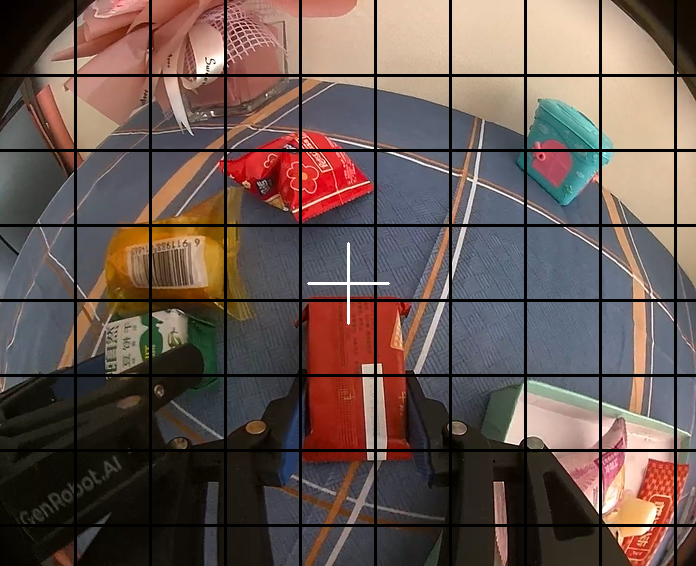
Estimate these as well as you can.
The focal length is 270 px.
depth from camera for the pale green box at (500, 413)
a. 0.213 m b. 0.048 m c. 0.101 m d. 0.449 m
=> c. 0.101 m
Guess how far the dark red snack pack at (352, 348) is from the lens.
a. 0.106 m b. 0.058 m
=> a. 0.106 m
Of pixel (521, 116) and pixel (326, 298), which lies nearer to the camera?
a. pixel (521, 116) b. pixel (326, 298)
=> b. pixel (326, 298)
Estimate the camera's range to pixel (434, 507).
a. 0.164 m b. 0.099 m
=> b. 0.099 m
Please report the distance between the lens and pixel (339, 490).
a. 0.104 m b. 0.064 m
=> a. 0.104 m
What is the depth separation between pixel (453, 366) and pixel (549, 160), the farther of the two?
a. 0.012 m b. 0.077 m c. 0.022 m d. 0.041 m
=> d. 0.041 m
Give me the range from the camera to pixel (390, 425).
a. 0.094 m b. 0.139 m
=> a. 0.094 m
